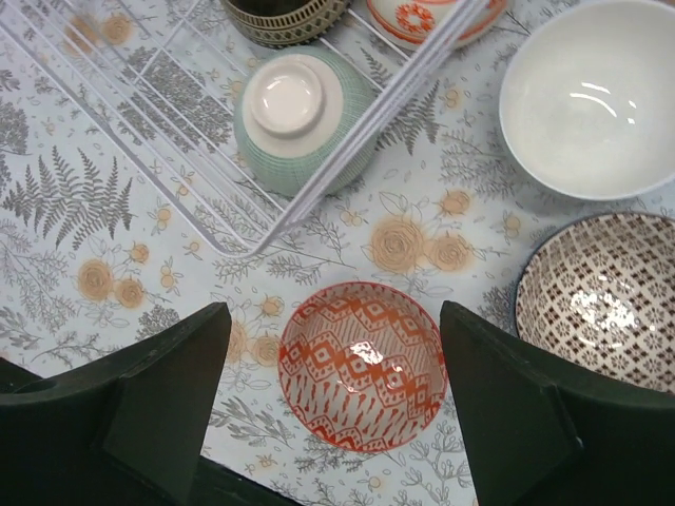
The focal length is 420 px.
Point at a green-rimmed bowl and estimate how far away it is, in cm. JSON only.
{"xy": [299, 105], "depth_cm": 26.3}
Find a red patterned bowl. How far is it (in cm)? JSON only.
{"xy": [364, 374], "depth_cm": 32.7}
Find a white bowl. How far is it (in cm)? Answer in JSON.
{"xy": [586, 97], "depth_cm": 29.5}
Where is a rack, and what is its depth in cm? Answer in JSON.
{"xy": [165, 127], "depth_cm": 37.7}
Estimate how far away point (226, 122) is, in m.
0.36
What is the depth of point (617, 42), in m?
0.26
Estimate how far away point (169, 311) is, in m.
0.38
